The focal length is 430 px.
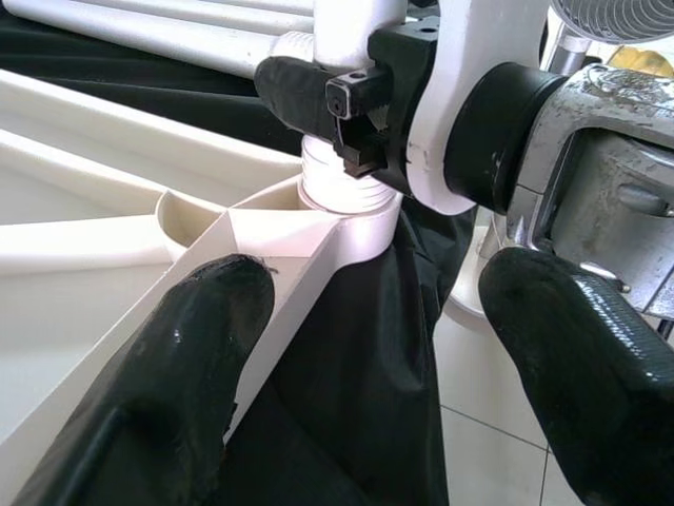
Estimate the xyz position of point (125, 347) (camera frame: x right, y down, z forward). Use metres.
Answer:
(-0.034, 0.015, 0.066)

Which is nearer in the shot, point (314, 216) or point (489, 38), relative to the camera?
point (489, 38)

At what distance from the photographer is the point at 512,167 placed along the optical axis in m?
0.12

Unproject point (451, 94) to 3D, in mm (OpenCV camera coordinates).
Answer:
(32, -46, 125)

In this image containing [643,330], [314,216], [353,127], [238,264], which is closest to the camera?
[643,330]

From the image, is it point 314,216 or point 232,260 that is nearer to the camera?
point 232,260

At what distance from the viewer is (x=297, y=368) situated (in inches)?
7.80

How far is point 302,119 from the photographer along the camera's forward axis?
17.5 centimetres

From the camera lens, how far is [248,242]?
0.22 m

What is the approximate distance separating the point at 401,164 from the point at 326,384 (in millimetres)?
105

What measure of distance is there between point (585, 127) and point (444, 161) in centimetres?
4.3

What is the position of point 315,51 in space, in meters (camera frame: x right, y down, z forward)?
(-0.010, -0.078, 0.166)

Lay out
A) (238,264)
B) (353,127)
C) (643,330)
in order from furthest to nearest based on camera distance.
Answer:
(353,127) → (238,264) → (643,330)

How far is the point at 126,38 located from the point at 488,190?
1.570ft

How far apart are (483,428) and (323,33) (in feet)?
2.87

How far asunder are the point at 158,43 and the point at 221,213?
0.33 metres

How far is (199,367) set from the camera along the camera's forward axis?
0.06m

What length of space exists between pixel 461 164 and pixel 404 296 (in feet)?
0.37

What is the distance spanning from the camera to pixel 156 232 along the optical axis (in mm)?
208

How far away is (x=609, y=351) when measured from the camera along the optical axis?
62 millimetres

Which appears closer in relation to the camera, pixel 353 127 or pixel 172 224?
pixel 353 127

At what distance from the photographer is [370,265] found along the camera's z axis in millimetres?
241

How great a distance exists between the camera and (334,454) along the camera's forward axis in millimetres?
175
